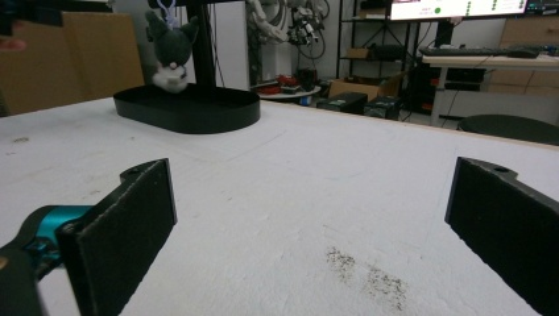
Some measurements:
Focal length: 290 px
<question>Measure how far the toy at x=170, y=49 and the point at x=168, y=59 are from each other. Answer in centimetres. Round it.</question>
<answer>2</answer>
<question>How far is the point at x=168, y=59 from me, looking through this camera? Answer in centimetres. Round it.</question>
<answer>50</answer>
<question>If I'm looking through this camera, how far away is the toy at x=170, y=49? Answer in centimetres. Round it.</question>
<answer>49</answer>
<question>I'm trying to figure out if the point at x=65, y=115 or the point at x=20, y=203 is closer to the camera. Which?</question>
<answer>point at x=20, y=203</answer>
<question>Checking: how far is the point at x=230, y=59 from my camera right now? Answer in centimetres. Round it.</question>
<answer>253</answer>
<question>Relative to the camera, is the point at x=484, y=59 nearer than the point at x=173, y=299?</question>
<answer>No</answer>
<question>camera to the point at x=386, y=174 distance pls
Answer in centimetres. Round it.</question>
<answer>28</answer>
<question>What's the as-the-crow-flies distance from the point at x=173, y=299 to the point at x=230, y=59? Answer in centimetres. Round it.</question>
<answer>258</answer>
